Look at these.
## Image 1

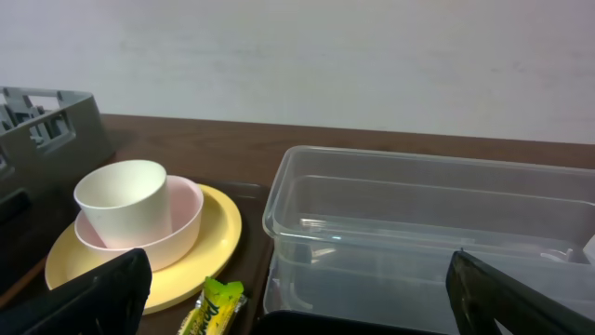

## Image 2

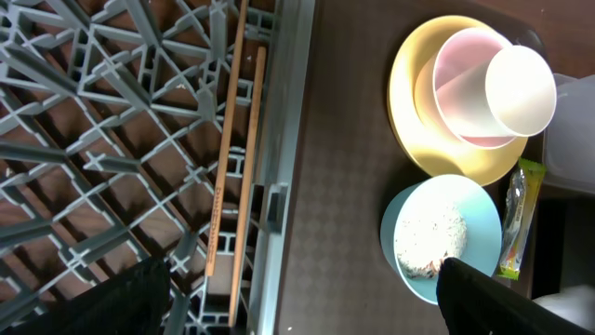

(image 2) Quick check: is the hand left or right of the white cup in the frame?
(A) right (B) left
B

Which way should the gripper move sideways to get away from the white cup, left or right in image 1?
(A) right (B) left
A

